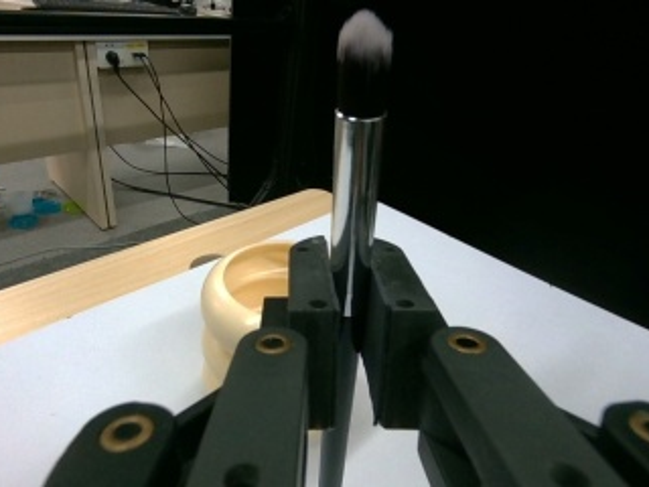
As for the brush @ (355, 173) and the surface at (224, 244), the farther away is the surface at (224, 244).
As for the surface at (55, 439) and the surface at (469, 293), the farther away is the surface at (469, 293).
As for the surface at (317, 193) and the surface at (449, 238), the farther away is the surface at (317, 193).
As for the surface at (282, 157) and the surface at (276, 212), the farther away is the surface at (282, 157).
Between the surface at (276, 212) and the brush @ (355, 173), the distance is 50.9 centimetres.
